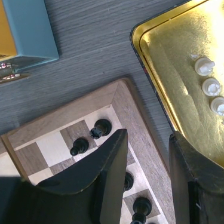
Prompt: Quick one: depth of the surface at <58, 112>? No need to be exact.
Response: 28 centimeters

Prompt: How far is the surface at <31, 156> from me, looking through this camera? No need to be exact.
Response: 29 centimeters

Prompt: Depth order question: does the surface at <62, 176> come after the surface at <26, 118> going away from the camera?
Response: no

